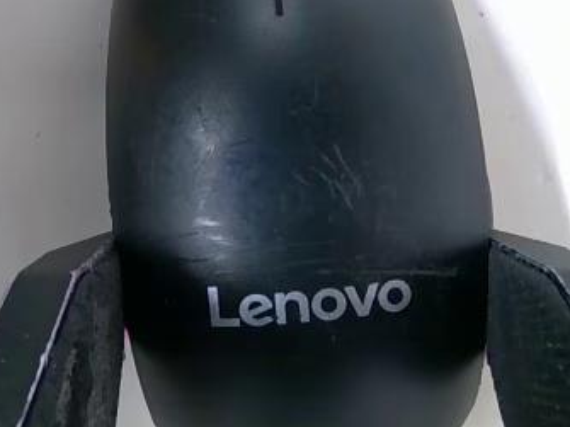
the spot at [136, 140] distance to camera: 3.7 in
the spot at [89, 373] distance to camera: 2.9 in
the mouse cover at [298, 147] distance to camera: 3.4 in
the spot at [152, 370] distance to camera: 3.6 in
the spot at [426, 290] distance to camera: 3.4 in
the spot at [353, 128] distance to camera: 3.5 in
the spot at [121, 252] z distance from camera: 3.6 in
